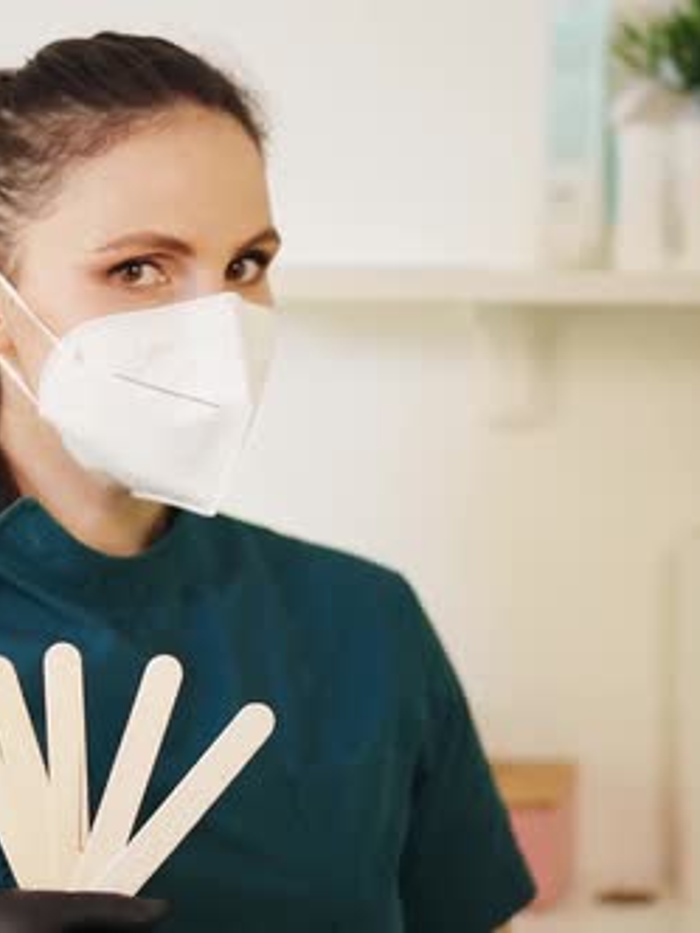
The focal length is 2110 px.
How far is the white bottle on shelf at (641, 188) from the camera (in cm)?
164.4
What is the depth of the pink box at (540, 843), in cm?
170.2
